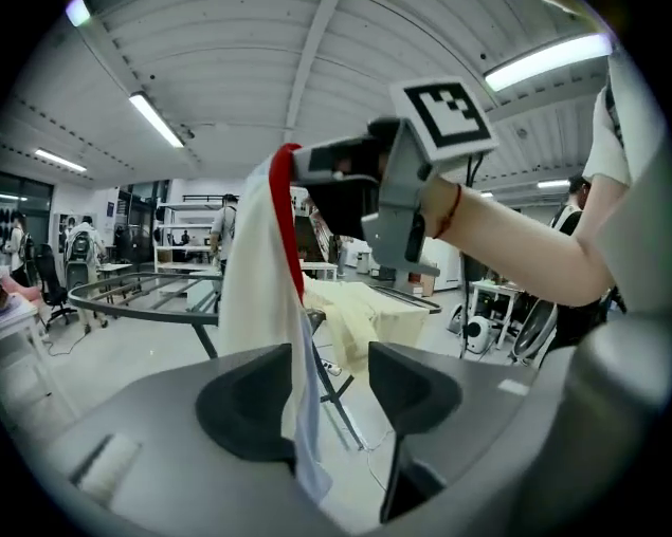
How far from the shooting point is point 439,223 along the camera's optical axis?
0.135 metres

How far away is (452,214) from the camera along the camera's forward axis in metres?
0.129

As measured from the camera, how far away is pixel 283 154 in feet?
0.403

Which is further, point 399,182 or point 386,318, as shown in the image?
point 386,318

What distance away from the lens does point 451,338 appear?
1790 mm

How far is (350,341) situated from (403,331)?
244mm

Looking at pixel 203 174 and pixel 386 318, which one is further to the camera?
pixel 203 174

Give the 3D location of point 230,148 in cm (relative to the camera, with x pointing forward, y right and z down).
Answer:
(219.6, -195.9, -224.4)

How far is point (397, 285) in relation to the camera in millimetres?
3885

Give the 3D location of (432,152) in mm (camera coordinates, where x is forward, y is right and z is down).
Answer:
(98, 76, -90)

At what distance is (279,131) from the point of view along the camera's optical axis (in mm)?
1947

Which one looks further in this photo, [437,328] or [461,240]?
[437,328]

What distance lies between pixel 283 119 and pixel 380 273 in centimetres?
348.2

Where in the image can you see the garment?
(257, 285)

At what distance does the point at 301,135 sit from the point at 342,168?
2.907 metres

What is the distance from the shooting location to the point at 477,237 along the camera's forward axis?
0.128 metres

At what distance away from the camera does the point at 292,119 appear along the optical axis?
1.526m

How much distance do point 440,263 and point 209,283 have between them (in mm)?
5270
